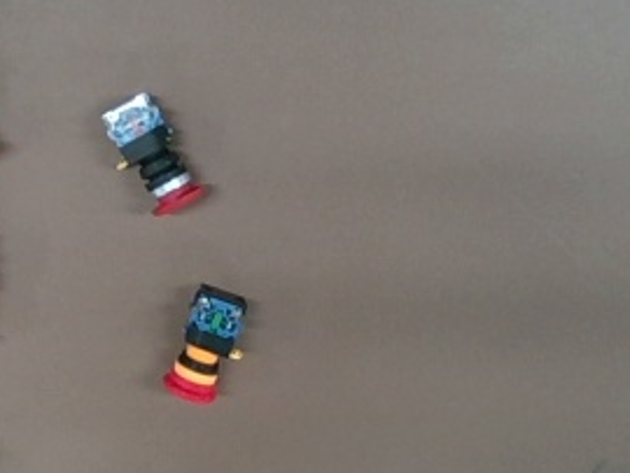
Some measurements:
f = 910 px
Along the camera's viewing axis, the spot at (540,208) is 25.5 inches out.
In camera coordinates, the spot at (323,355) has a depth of 25.5 inches.
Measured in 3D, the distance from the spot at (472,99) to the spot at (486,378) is 7.8 inches.
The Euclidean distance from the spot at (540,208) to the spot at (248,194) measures 7.9 inches.
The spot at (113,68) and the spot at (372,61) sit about 6.8 inches from each other.
